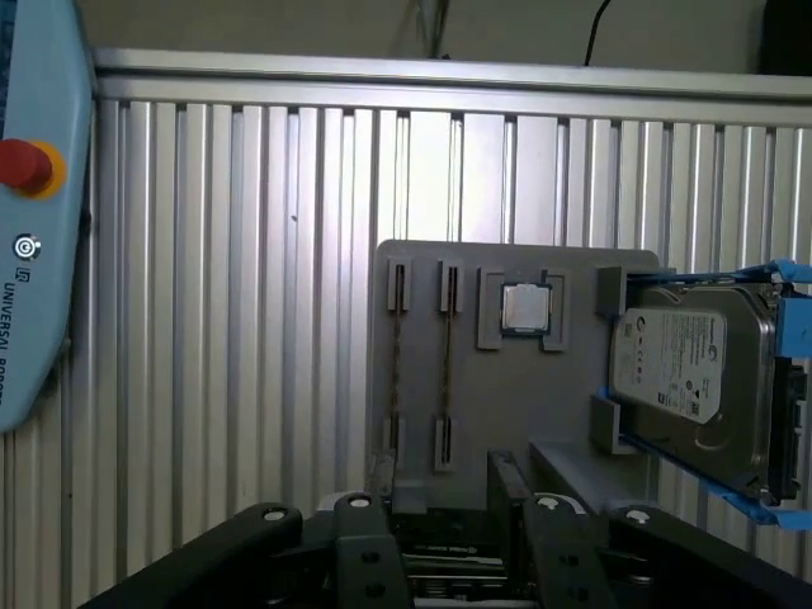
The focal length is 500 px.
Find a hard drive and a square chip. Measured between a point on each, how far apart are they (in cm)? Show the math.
Hard drive: pixel (692, 368), depth ~ 26.9 cm
Square chip: pixel (523, 308), depth ~ 34.9 cm
Gap in the image plane ~ 8.0 cm
Depth gap = 34.9 - 26.9 = 8.0 cm
Total distance = sqrt(gap in the image plane**2 + depth gap**2) = sqrt(8.0**2 + 8.0**2) = 11.3 cm
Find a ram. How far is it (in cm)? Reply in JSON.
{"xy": [444, 368], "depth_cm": 36.0}
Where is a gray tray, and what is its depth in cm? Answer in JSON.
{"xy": [508, 400], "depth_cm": 36.3}
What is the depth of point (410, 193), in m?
0.363
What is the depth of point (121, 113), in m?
0.358
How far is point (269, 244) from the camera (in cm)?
36.1
